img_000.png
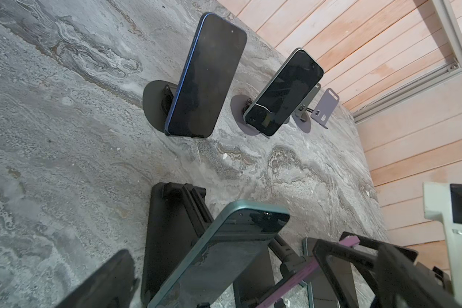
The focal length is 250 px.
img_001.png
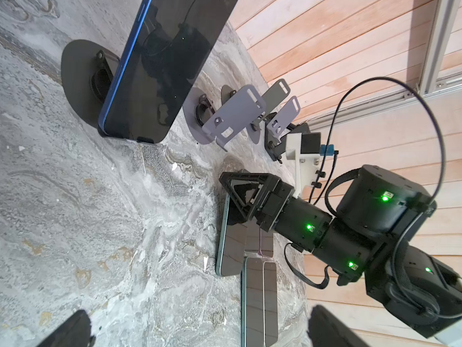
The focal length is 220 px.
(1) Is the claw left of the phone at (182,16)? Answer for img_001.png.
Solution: no
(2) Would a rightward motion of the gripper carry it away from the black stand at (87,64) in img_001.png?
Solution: yes
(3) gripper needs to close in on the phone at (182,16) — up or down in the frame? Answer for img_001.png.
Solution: up
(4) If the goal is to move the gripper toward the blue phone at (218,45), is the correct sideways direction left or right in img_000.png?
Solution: left
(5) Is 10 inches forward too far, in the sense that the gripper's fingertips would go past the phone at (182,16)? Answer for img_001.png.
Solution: yes
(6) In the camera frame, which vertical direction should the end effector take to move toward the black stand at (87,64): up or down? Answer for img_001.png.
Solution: up
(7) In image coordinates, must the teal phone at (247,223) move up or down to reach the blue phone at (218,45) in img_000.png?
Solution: up
